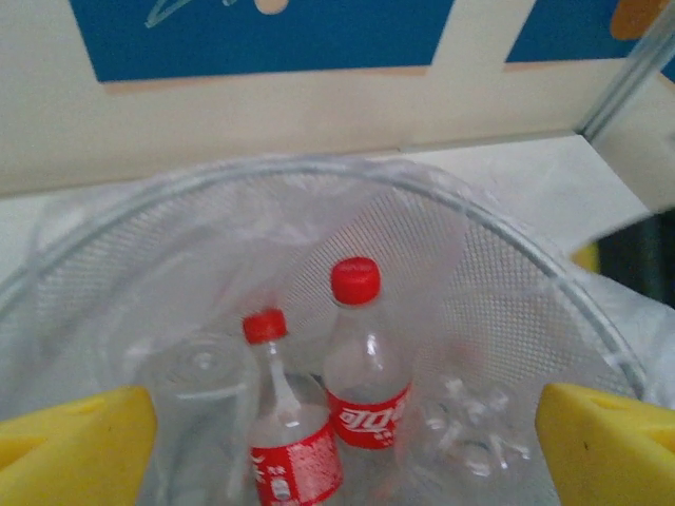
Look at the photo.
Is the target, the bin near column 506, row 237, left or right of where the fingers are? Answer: Right
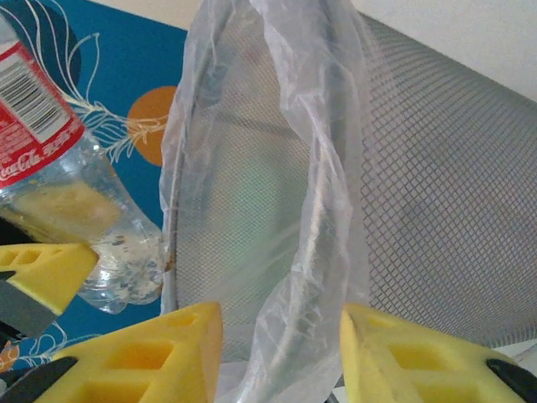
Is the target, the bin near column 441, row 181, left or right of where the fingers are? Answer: Right
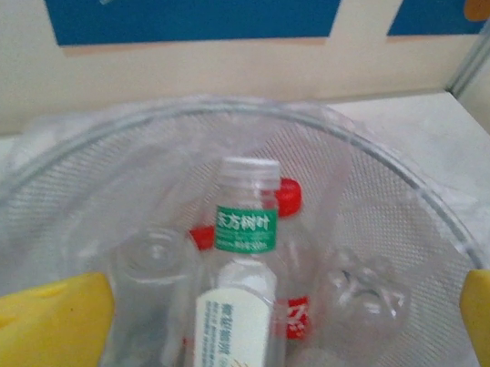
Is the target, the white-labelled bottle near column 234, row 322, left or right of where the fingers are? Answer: Left
